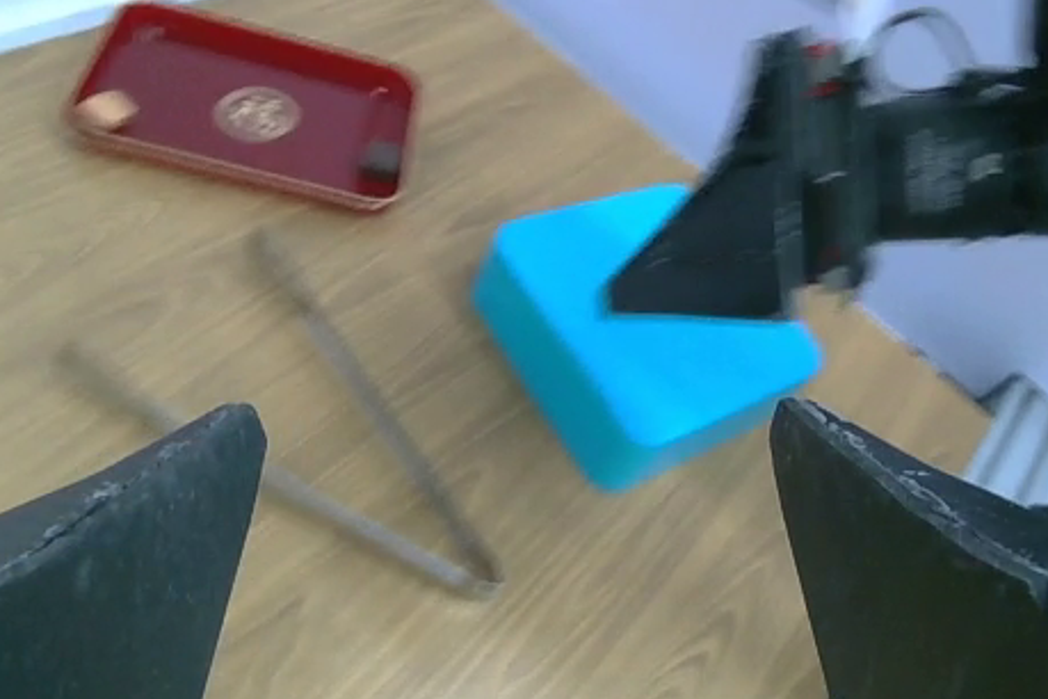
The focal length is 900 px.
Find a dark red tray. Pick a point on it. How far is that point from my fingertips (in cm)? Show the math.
Where the fingertips would meet: pixel (512, 423), depth ≈ 14.9 cm
Dark red tray: pixel (192, 92), depth ≈ 67.1 cm
Forward = object depth - fingertip depth = 67.1 - 14.9 = 52.2 cm
Right of the fingertips ≈ -24.8 cm
Down from the fingertips ≈ -18.7 cm
Distance = √(forward² + right² + down²) = √(52.2² + (-24.8)² + (-18.7)²) = 60.7 cm
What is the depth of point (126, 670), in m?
0.10
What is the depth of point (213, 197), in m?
0.62
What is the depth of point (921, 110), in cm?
32.3
